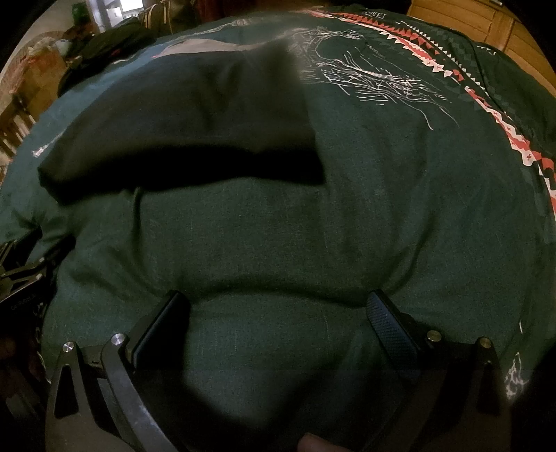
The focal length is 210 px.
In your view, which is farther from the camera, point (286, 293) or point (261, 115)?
point (261, 115)

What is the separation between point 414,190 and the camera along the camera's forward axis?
0.342 feet

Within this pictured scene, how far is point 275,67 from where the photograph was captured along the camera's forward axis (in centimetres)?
16.2

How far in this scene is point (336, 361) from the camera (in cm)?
7.8

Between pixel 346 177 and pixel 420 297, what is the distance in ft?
0.245

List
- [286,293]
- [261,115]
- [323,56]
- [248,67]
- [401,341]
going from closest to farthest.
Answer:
[401,341], [286,293], [261,115], [248,67], [323,56]

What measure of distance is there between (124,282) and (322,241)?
4.18 inches

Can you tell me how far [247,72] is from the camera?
143 millimetres

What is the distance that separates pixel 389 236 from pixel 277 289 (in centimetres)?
6.1

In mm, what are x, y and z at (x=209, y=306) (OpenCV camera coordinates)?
(-29, 33, 91)

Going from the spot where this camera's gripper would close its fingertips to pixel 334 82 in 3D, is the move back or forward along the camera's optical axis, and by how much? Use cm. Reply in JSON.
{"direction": "forward", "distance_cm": 3.7}

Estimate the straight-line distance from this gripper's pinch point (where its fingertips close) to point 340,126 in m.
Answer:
0.120

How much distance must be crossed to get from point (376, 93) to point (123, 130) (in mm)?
215

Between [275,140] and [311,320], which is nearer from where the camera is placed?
[311,320]

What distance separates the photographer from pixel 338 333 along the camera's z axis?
83 mm

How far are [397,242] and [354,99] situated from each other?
131mm

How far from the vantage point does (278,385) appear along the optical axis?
0.072 meters

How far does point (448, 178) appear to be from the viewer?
4.08 inches

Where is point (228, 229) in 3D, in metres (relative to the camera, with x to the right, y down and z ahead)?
(-0.022, -0.002, 0.103)

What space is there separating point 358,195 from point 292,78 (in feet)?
0.471

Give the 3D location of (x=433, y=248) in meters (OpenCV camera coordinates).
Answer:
(0.086, 0.008, 0.091)

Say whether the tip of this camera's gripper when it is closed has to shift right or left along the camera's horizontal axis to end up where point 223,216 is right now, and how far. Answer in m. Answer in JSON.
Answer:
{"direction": "left", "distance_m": 0.026}

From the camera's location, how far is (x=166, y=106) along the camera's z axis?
0.118 m

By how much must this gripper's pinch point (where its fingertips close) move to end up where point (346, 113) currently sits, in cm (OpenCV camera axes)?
(5.5, -12.7, 0.9)

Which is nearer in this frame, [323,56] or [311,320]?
[311,320]

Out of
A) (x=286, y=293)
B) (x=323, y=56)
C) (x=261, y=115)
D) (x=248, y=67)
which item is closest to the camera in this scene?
(x=286, y=293)

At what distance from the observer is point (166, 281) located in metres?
0.095
